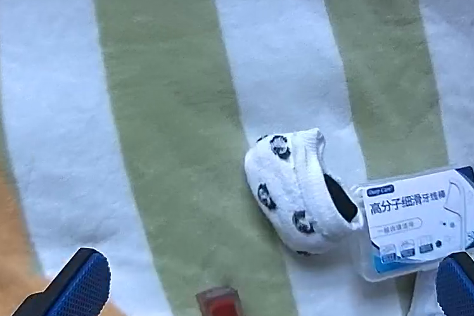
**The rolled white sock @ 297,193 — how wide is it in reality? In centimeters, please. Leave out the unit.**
4.4

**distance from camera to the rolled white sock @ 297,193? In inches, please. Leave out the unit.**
8.3

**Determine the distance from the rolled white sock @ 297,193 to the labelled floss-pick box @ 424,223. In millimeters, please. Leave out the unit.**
81

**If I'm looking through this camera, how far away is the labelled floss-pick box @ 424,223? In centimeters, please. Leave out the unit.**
22.2

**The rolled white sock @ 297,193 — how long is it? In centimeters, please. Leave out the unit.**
7.3

